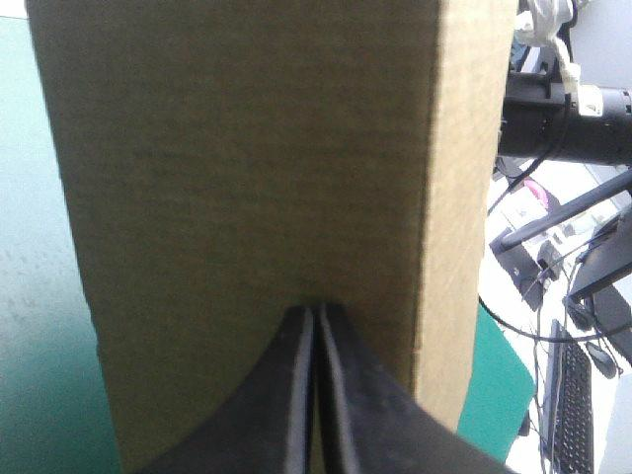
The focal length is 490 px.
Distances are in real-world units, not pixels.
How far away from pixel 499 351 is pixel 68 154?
0.709m

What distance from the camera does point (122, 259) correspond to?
14.1cm

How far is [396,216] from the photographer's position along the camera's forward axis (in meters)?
0.106

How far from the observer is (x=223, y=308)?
133 mm

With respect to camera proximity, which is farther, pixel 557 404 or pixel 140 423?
pixel 557 404

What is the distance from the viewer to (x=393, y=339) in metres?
0.116

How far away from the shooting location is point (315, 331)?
0.106 m

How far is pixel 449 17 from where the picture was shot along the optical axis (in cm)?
9.3

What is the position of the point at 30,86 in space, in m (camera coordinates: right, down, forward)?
(-0.301, -0.135, 0.528)

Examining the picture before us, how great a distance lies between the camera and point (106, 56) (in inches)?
4.71

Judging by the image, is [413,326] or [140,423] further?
[140,423]

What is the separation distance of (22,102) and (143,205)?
471 mm

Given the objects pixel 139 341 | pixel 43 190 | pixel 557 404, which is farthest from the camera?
pixel 557 404

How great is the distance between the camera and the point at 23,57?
0.544m

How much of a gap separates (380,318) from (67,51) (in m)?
0.101

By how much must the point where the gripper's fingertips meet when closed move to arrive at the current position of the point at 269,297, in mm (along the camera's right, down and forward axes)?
(-13, -10, 6)

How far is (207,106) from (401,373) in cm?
7.9

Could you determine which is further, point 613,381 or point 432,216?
point 613,381

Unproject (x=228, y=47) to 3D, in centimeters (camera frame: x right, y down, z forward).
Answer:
(-1.8, -3.6, 10.7)

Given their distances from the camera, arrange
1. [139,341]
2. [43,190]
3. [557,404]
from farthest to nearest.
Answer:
[557,404] → [43,190] → [139,341]

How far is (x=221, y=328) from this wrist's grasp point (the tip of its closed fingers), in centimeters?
3.1

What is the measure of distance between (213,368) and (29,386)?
0.305 meters

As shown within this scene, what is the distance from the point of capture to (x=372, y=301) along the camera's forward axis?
0.114 m

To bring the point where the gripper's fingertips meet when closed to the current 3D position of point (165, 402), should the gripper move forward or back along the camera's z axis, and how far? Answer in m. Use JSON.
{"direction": "forward", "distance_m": 0.036}

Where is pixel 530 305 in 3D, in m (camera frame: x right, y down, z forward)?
(0.448, 0.191, 1.010)

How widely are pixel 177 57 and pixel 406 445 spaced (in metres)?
0.093

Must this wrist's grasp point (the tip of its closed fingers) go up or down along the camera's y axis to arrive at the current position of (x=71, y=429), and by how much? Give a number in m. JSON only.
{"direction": "down", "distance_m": 0.132}
